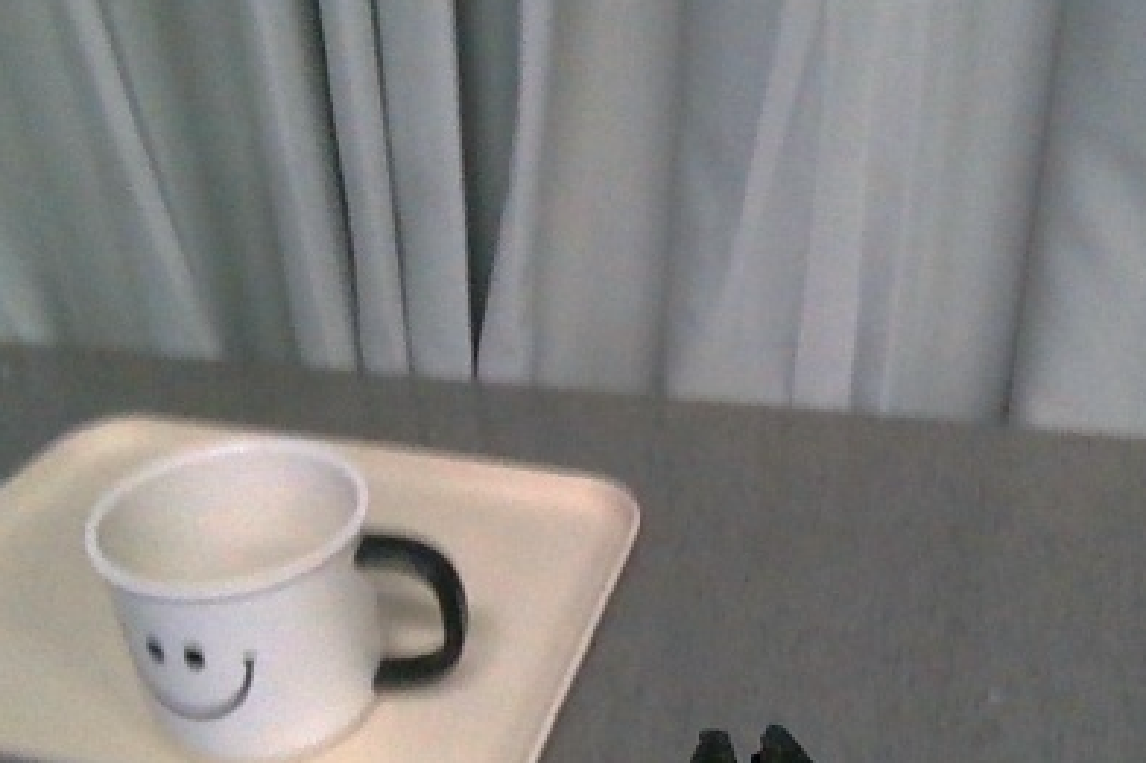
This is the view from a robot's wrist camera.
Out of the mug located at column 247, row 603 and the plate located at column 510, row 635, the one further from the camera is the plate.
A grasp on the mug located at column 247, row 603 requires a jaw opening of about 9.9 cm.
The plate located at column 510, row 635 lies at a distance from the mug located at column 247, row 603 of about 13.7 cm.
